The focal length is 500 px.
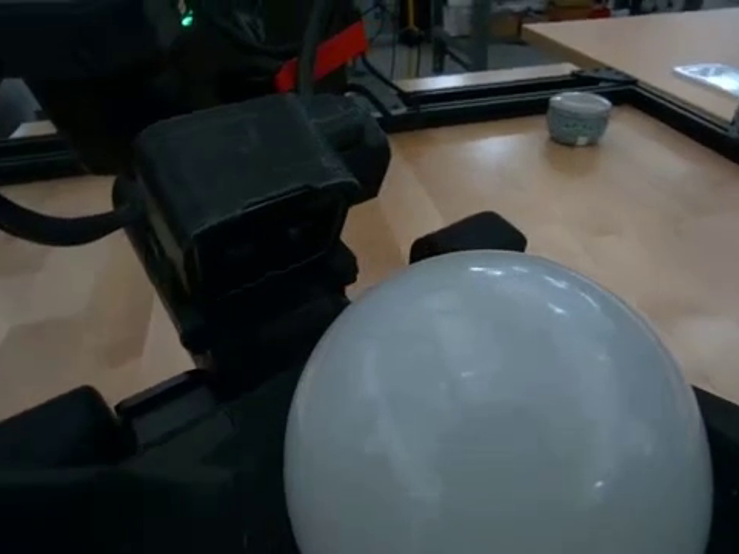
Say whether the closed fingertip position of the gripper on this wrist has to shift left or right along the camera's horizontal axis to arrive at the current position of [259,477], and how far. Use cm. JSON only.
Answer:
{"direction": "left", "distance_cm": 3.6}

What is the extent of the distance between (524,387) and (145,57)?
15.1cm

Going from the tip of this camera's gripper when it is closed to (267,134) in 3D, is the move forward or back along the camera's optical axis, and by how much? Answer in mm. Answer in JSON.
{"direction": "forward", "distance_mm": 23}

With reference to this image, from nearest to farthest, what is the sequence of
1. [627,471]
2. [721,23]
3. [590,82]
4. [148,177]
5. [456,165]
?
1. [627,471]
2. [148,177]
3. [456,165]
4. [590,82]
5. [721,23]

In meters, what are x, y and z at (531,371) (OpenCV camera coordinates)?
(0.021, 0.012, 0.064)

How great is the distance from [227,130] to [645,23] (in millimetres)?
1086

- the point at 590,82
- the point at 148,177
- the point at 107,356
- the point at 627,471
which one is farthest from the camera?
the point at 590,82

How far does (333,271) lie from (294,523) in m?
0.104

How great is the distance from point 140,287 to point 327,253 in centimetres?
25.3

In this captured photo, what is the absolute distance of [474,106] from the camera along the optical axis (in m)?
0.565

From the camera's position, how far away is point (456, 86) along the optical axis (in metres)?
0.622

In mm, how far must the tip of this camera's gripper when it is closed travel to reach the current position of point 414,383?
45

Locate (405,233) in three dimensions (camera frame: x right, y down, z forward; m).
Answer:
(0.029, -0.034, 0.391)

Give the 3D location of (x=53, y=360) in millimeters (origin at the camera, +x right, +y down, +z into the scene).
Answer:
(-186, 50, 314)

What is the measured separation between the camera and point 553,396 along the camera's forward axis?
0.062 meters

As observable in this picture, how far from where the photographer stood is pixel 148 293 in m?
0.359

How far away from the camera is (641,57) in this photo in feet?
2.427

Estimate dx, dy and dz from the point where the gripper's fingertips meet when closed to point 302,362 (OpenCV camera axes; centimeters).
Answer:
(-4.2, 0.8, 5.2)

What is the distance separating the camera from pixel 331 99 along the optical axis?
0.150 meters

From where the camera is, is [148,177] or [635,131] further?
[635,131]

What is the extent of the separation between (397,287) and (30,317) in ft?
1.162

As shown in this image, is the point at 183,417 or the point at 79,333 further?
the point at 79,333

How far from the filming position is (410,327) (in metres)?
0.071

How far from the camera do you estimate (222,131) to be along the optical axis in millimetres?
128

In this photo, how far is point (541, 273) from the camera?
7.8cm

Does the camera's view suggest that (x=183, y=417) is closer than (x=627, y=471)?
No

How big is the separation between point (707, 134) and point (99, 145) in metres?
0.538
